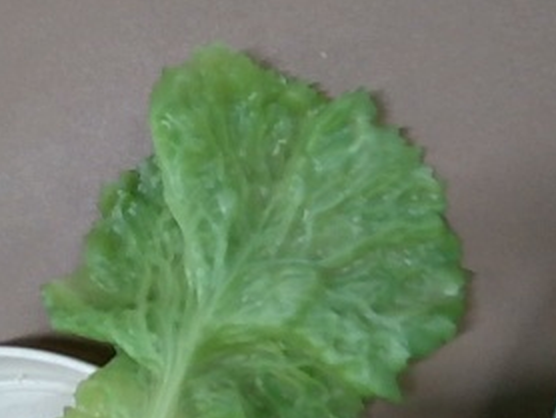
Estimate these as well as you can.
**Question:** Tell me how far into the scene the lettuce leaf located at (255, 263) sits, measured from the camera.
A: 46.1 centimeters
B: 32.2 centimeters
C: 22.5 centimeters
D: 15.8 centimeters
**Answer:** C

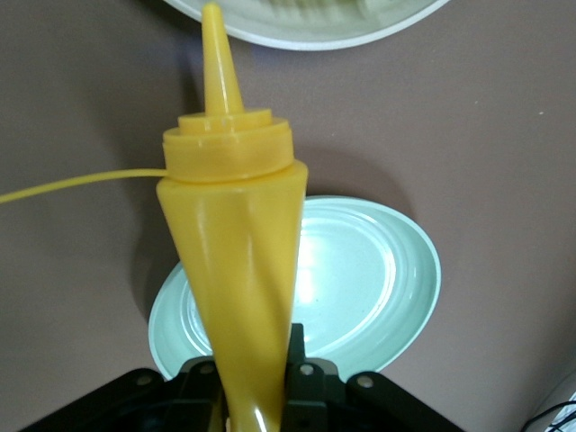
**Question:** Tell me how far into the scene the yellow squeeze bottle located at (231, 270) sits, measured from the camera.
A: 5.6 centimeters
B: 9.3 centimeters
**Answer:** B

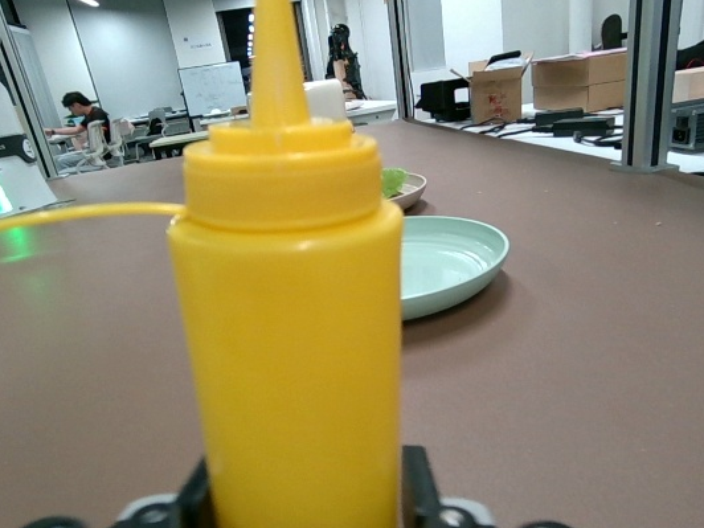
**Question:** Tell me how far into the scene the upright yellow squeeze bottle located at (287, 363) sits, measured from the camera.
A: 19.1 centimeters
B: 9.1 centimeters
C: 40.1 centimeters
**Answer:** B

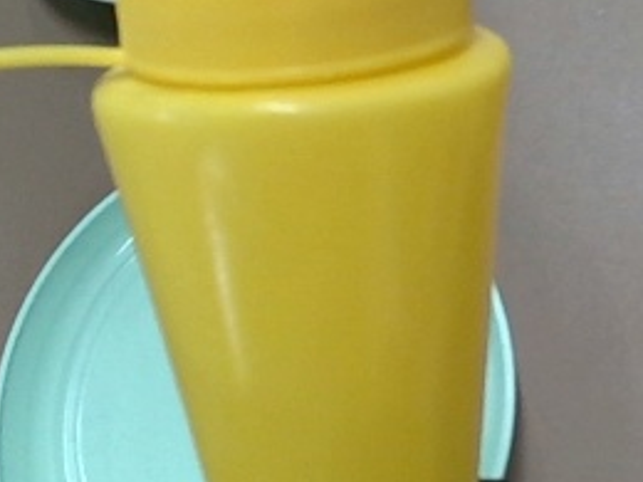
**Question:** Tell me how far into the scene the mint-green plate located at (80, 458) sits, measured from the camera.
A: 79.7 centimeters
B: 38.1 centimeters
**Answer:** B

